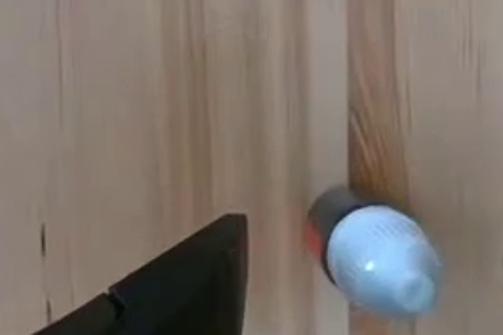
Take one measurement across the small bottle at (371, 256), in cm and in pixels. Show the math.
True span ≈ 1.7 cm
Opposite edges: (350, 300), (396, 209)
Span in the image = √((396 - 350)² + (300 - 209)²) = 102 px
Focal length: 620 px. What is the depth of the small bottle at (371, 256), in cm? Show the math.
Depth = focal length × true span / span in the image = 620 × 1.7 / 102 = 10.3 cm
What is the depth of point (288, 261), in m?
0.137
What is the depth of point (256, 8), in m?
0.131
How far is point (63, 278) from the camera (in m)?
0.129
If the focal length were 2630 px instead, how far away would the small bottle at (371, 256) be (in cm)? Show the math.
Depth = focal length × true span / span in the image = 2630 × 1.7 / 102 = 43.8 cm
